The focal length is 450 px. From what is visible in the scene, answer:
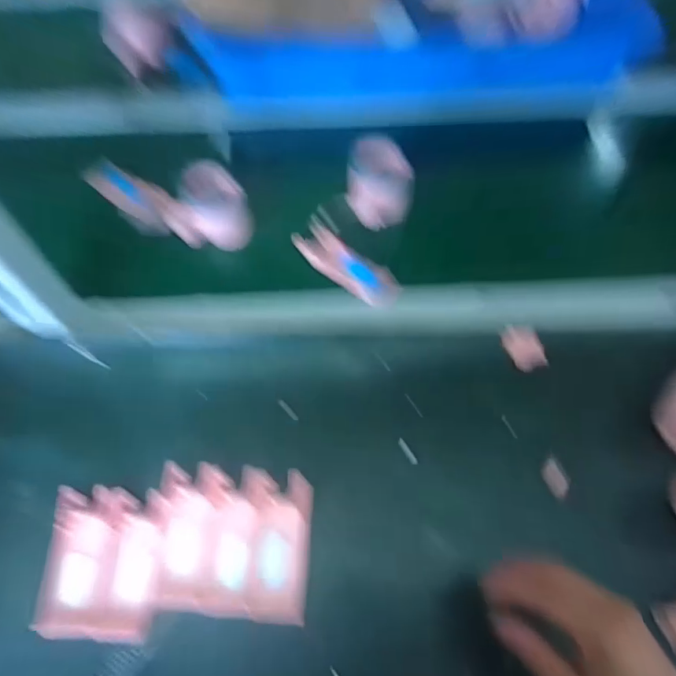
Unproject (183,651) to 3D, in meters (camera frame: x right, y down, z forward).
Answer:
(-0.117, 0.237, 0.311)

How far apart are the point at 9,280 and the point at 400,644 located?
428 millimetres

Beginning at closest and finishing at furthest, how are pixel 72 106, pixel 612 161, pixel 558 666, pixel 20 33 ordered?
pixel 558 666 < pixel 72 106 < pixel 612 161 < pixel 20 33

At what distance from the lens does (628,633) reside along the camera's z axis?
23.4 centimetres

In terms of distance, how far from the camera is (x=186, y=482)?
0.370 m

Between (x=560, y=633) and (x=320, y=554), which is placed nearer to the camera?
(x=560, y=633)

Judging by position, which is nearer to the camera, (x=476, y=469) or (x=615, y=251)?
(x=476, y=469)

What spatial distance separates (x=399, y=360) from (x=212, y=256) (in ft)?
0.920

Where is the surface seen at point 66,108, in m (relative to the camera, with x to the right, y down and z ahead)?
(-0.363, -0.299, 0.611)

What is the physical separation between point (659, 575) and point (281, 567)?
0.959 feet

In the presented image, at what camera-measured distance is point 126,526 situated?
0.353m

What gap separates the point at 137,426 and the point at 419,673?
12.59 inches

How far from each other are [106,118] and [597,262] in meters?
0.774

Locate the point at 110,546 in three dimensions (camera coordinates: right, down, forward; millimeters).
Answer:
(-187, 172, 344)

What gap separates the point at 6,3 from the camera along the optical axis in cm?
81.6

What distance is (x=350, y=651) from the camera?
1.059 ft

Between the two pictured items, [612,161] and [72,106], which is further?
[612,161]

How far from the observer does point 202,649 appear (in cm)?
31.3

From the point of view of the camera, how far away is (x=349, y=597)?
0.342m

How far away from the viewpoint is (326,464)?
1.315 ft

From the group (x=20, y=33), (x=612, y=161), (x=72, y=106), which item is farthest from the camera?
(x=20, y=33)

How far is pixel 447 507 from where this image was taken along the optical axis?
380 mm

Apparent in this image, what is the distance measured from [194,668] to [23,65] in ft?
3.408
